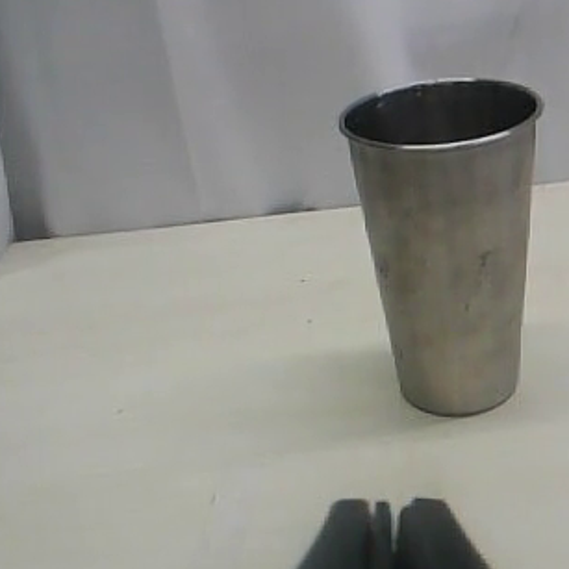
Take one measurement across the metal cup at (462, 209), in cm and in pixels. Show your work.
Physical span ≈ 16.0 cm
Opposite edges: (433, 81), (506, 399)
Span in the image = √((506 − 433)² + (399 − 81)²) = 326 px
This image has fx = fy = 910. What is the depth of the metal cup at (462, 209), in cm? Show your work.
Depth = focal length × physical span / span in the image = 910 × 16.0 / 326 = 44.7 cm
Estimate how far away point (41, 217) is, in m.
0.685
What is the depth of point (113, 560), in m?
0.391
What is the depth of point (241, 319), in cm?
55.9
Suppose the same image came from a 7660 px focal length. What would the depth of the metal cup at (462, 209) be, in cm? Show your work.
Depth = focal length × physical span / span in the image = 7660 × 16.0 / 326 = 376.0 cm
